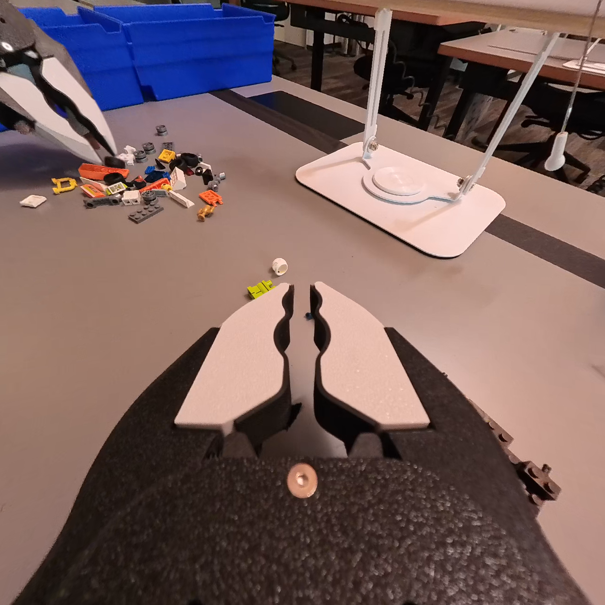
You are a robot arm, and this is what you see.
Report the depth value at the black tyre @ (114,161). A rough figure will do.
31 centimeters
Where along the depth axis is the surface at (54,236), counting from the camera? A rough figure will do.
25 centimeters
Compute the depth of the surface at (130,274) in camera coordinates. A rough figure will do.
22 centimeters
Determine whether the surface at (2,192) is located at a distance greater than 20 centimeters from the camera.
yes
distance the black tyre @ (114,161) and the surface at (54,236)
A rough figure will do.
13 centimeters
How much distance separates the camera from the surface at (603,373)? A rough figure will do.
18 centimeters
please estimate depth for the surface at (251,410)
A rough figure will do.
7 centimeters
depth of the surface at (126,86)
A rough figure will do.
44 centimeters
